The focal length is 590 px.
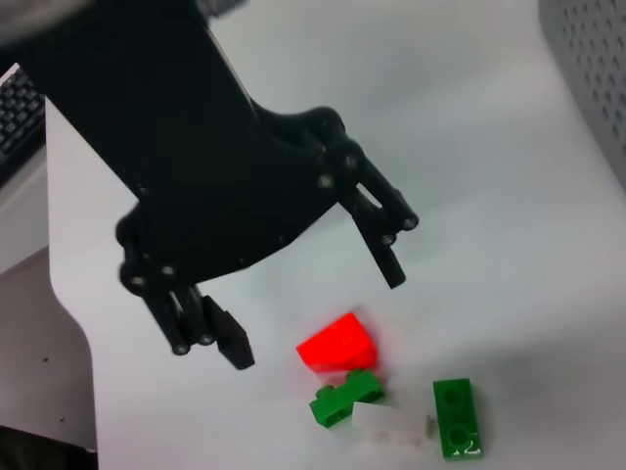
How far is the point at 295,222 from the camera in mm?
174

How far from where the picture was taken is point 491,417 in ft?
0.811

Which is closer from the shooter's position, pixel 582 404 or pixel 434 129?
pixel 582 404

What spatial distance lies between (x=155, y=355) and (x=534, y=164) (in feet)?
0.703

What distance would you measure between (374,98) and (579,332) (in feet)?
0.551

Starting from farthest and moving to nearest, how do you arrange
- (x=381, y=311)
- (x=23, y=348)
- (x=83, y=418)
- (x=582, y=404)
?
(x=83, y=418), (x=23, y=348), (x=381, y=311), (x=582, y=404)

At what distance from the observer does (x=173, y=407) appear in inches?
11.53

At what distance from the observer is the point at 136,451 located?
0.288 meters

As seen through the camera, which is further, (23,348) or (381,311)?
(23,348)

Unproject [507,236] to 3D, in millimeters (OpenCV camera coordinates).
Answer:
(88, 0, 279)

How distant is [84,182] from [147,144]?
0.855 feet

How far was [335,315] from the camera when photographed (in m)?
0.288

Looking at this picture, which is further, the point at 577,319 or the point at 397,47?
the point at 397,47

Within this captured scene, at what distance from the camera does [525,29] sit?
1.077ft

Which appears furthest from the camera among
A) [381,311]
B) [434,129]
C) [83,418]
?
[83,418]

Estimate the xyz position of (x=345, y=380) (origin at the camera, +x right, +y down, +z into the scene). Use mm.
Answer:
(12, 66, 272)

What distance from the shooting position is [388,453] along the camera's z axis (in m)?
0.253

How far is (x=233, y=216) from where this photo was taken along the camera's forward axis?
0.167m

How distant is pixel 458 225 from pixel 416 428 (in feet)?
0.327

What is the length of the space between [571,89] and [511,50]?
4.8 cm

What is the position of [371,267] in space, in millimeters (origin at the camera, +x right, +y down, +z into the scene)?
(26, 15, 293)

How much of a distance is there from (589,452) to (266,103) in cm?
25.2

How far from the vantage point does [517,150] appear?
297 mm
